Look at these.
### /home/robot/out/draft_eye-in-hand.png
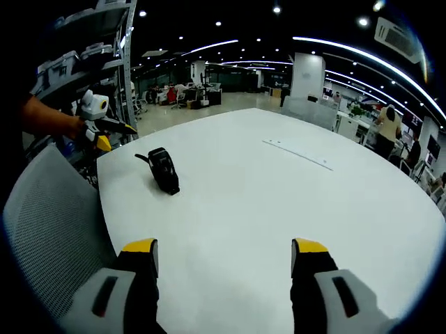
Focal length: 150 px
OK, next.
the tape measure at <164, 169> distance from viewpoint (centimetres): 30.5
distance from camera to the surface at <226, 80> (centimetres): 542.9
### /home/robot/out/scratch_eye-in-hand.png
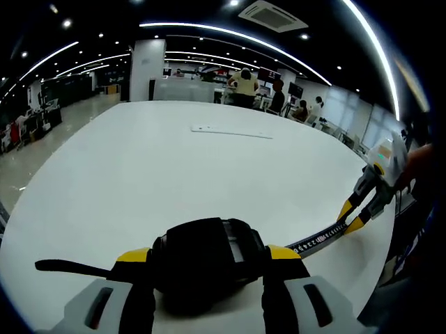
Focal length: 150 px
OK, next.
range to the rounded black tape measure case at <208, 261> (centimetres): 7.1
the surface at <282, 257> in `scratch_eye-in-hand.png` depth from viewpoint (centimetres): 7.9
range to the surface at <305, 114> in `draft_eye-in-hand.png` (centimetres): 98.0
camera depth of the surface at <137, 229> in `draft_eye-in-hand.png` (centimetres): 23.2
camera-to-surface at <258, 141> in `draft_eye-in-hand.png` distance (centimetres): 56.3
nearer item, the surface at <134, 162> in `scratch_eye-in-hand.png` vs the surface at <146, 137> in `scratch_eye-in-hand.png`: surface at <134, 162> in `scratch_eye-in-hand.png`
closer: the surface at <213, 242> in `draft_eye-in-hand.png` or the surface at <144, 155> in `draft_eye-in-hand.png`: surface at <213, 242> in `draft_eye-in-hand.png`
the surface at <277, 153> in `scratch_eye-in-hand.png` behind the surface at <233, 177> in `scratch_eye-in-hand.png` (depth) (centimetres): 11.4
